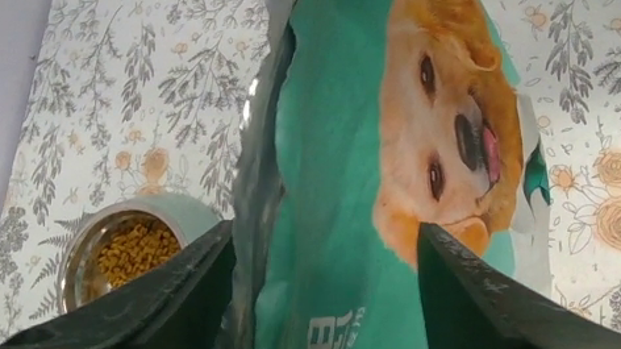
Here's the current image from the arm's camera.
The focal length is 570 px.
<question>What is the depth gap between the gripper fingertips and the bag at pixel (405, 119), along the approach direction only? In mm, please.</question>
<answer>Only counting the approach direction, the bag at pixel (405, 119) is forward of the fingertip plane by 48 millimeters.</answer>
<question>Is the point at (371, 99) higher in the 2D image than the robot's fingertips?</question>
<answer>Yes.</answer>
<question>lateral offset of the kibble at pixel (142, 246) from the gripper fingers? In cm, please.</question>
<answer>Seen from the wrist camera, the kibble at pixel (142, 246) is offset from the fingertips by 17.1 centimeters left.</answer>
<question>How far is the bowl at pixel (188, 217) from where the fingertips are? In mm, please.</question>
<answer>Right now, the bowl at pixel (188, 217) is 364 millimeters from the gripper tips.</answer>
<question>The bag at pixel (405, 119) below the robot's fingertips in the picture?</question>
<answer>No.</answer>
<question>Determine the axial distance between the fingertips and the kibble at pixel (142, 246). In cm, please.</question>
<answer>In the gripper's forward direction, the gap from the tips to the kibble at pixel (142, 246) measures 18.5 centimeters.</answer>
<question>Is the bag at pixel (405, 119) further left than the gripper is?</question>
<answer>No</answer>
